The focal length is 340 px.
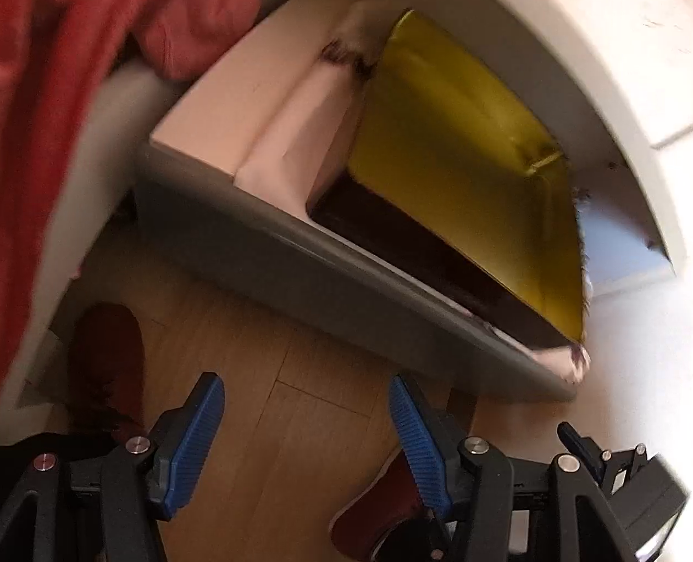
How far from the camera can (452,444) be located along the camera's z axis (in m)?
0.08

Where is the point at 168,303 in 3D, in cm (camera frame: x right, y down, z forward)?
(-21.3, 2.8, 36.7)

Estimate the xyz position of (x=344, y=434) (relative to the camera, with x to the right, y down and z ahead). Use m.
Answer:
(0.001, 0.219, 0.449)

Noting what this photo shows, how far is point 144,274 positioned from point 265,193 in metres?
0.26

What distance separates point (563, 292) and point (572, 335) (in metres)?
0.05

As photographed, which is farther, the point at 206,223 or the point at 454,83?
the point at 454,83

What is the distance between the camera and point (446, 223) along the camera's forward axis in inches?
10.90

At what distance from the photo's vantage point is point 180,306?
14.72 inches

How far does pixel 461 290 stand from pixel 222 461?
34.3cm

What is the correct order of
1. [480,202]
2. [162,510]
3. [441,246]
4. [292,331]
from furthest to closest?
[292,331]
[480,202]
[441,246]
[162,510]

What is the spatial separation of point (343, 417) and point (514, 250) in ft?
1.04

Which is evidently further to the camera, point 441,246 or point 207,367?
point 207,367

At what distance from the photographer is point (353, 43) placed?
0.904 feet

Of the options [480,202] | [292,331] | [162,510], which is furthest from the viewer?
[292,331]

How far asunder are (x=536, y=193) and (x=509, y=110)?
114mm

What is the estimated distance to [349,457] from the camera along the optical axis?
1.461 feet

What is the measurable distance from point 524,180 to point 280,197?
0.34 m

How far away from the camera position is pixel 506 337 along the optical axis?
0.29 metres

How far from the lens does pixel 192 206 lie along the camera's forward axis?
0.19 meters

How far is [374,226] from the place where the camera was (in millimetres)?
197

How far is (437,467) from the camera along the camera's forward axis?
0.07 m

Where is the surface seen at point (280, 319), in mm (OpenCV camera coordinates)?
(-87, 51, 440)
